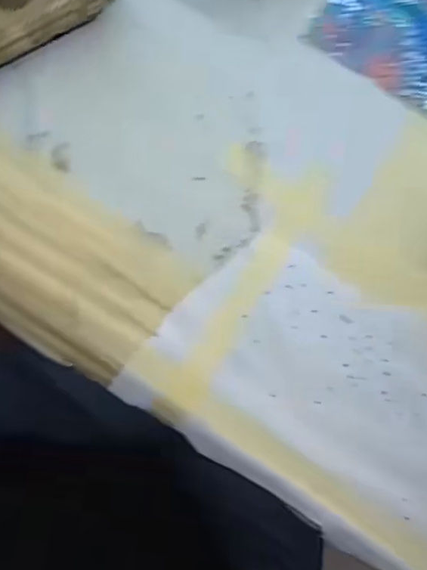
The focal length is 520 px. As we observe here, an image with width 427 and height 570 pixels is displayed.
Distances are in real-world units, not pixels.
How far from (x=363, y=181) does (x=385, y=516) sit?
0.522 feet

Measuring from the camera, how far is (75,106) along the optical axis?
0.248 metres

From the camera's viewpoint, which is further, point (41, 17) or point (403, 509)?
point (403, 509)

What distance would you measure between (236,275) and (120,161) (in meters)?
0.080

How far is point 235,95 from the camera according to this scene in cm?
25.8

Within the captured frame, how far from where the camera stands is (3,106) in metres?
0.243

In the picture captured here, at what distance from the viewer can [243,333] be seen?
0.843 feet

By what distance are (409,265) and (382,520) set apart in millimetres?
121

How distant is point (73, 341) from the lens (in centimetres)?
24.3

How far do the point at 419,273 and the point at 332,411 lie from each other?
0.265 feet

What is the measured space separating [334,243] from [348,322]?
0.039 meters

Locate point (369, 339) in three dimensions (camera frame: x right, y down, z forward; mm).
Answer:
(73, 26, 265)

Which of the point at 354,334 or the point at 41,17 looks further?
the point at 354,334

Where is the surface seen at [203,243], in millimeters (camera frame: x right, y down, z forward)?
(-6, -21, 256)

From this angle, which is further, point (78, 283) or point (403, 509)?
point (403, 509)

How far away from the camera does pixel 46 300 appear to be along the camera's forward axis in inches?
9.37

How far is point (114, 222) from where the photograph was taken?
0.245 metres

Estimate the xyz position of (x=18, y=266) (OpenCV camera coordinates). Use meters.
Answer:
(-0.094, -0.009, 0.236)

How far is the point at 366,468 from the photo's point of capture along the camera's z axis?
0.858 feet

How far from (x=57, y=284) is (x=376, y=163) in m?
0.166

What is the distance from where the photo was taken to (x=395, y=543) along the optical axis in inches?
10.26
